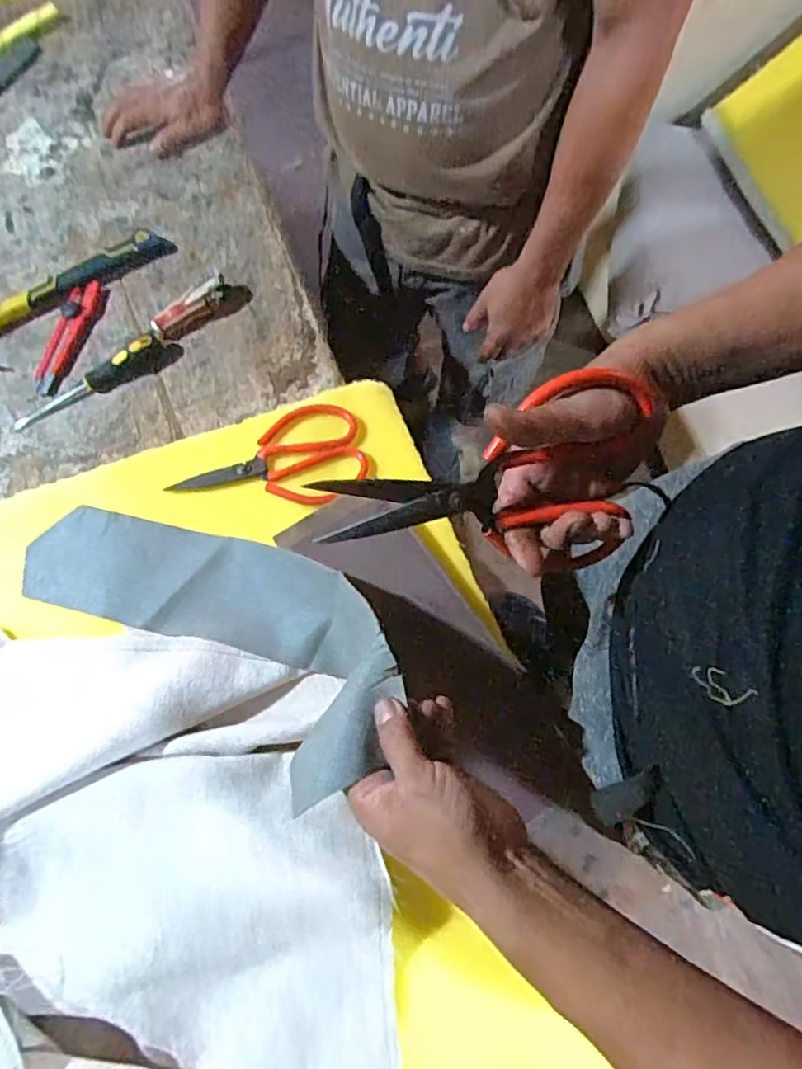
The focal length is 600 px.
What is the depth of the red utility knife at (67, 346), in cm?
69.5
